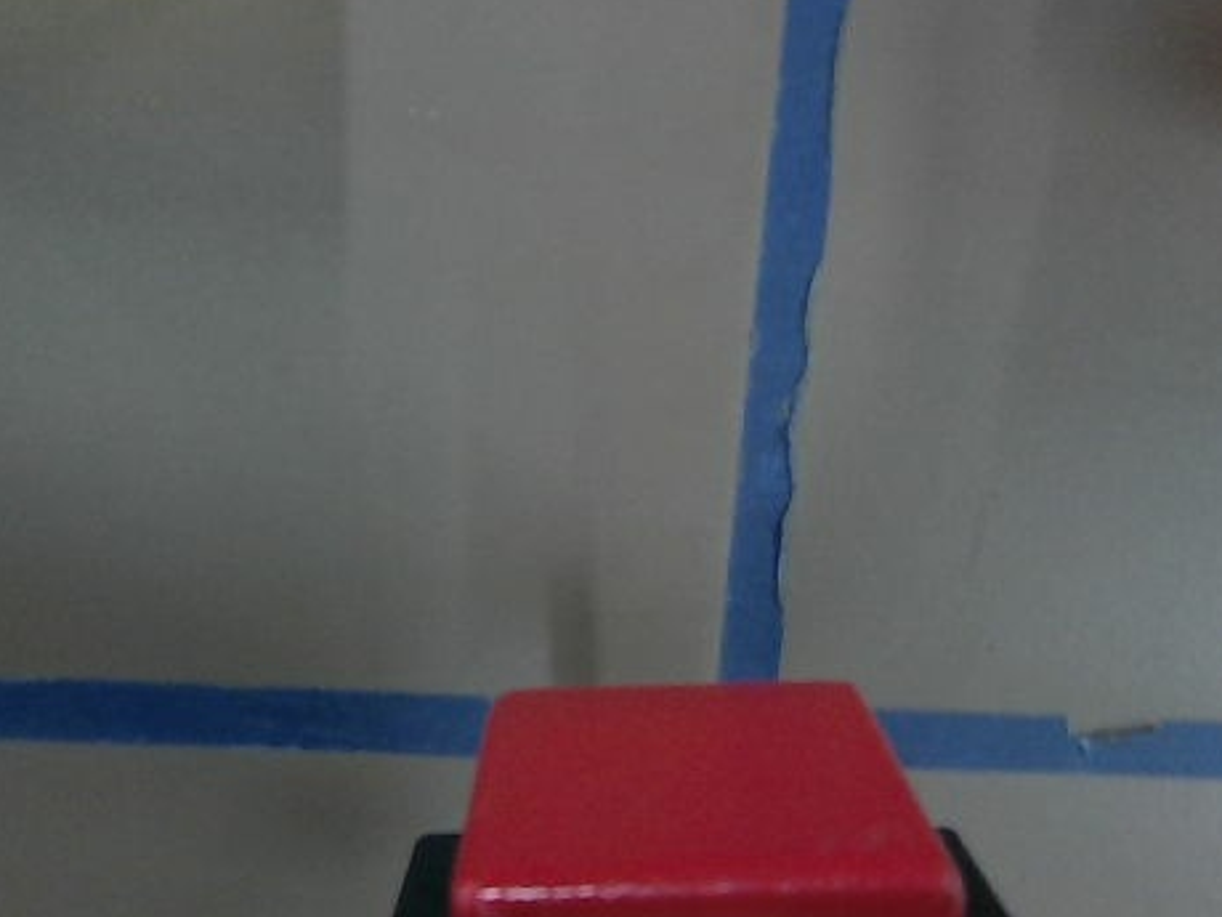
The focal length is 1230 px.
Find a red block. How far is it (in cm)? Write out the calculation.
Pixel: (713, 889)
Edges: (455, 886), (960, 886)
Span in pixels = 960 - 455 = 505 px
True span: about 4.9 cm
Depth = focal length * true span / span in pixels = 1230 * 4.9 / 505 = 11.9 cm
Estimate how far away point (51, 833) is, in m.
0.19
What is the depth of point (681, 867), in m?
0.12
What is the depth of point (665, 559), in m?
0.19
